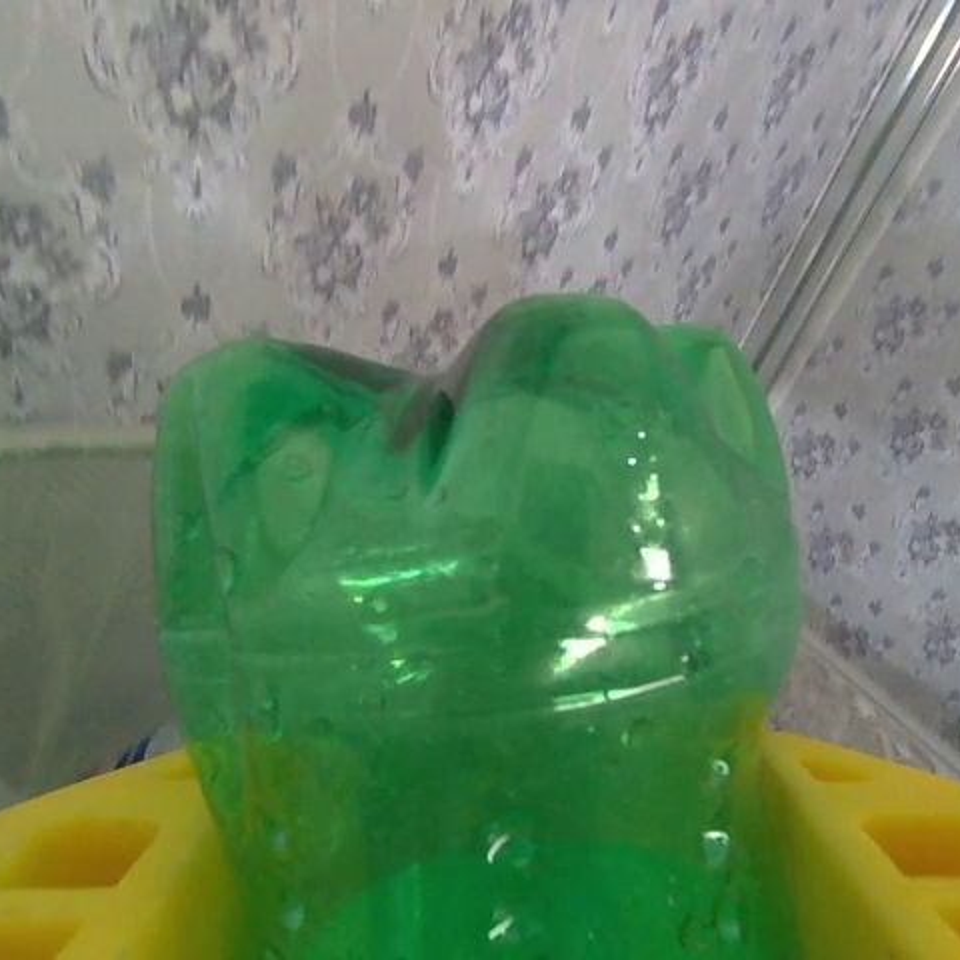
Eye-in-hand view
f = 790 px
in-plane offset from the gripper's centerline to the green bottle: 0.003 m left; 0.035 m up
